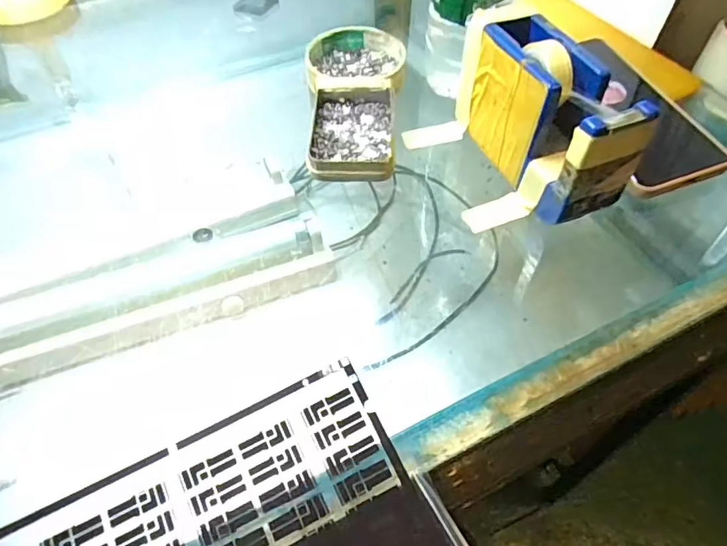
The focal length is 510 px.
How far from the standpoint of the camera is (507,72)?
1.036 feet

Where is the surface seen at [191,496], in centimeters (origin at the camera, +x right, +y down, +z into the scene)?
(-7.5, 9.7, 22.1)

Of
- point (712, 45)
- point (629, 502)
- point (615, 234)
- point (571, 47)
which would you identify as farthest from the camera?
point (629, 502)

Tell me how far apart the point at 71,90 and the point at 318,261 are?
43.0cm

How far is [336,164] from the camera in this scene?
0.350 metres

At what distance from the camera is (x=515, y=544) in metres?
0.902

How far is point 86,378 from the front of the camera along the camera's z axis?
0.457 m

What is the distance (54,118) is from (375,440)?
25.88 inches

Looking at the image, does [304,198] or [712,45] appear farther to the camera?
[304,198]

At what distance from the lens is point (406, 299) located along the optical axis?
0.504m

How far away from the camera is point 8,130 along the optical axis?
65.5cm

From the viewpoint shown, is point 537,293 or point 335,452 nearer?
point 335,452

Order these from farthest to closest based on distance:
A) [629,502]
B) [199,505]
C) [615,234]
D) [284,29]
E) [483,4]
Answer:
[629,502], [284,29], [615,234], [483,4], [199,505]

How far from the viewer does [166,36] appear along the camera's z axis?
67.7 cm

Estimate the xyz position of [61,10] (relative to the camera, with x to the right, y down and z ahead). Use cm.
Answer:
(-31.4, -27.3, 53.1)

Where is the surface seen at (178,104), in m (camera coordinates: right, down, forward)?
(-0.274, -0.248, 0.755)

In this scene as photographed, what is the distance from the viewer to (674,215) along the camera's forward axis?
0.512 m

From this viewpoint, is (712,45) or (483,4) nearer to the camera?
(483,4)

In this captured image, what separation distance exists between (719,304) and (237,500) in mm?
287

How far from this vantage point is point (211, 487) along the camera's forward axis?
224mm

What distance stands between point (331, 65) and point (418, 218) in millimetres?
191

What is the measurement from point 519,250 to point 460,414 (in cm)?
30.5

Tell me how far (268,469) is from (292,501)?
0.017 metres
